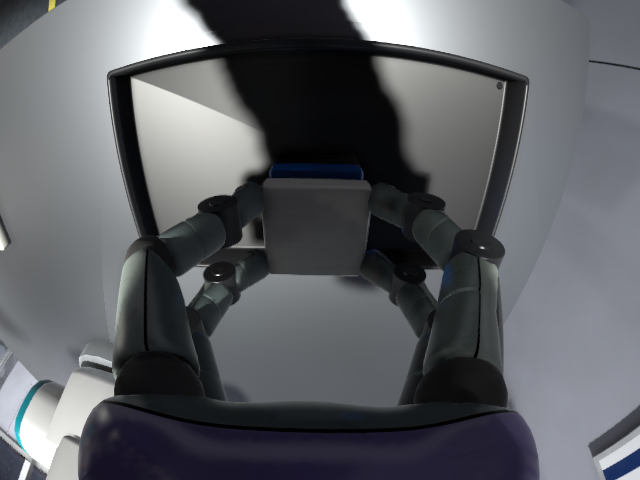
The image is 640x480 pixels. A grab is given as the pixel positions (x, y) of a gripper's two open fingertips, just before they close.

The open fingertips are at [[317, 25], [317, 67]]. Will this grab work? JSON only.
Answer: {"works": true}

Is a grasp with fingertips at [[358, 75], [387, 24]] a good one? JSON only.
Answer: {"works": true}

